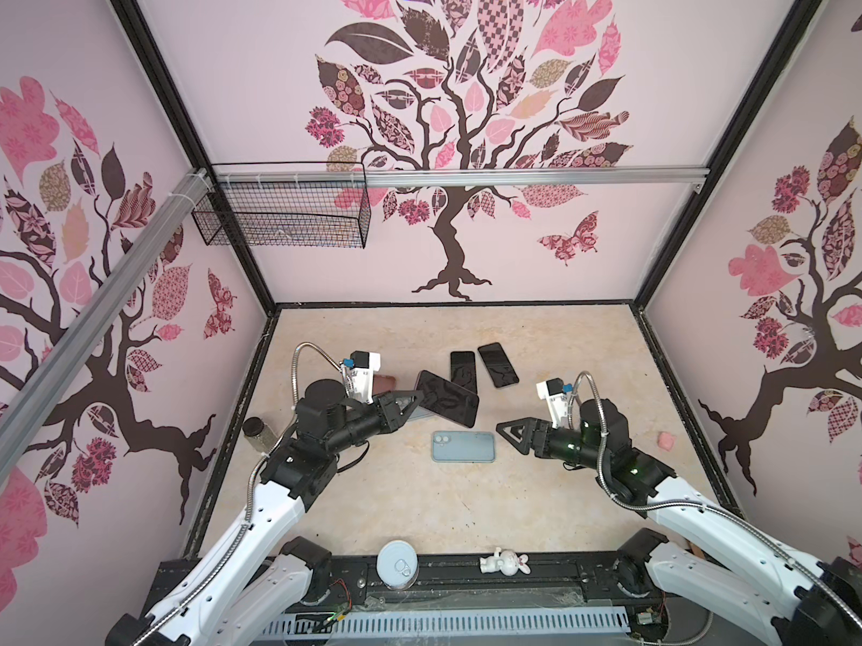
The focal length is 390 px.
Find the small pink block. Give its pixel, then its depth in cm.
(665, 440), 92.7 cm
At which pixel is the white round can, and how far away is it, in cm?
(397, 566), 72.1 cm
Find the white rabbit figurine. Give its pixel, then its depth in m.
(506, 562), 0.746 m
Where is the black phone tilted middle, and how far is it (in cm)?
(496, 361), 108.3 cm
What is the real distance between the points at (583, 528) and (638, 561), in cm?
18.2
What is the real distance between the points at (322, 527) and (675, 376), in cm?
101.0
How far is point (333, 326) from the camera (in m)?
1.180
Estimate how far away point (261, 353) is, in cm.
118.3
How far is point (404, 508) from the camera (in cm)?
84.5
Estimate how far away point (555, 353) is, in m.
1.116
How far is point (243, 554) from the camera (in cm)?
45.3
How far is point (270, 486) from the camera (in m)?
0.518
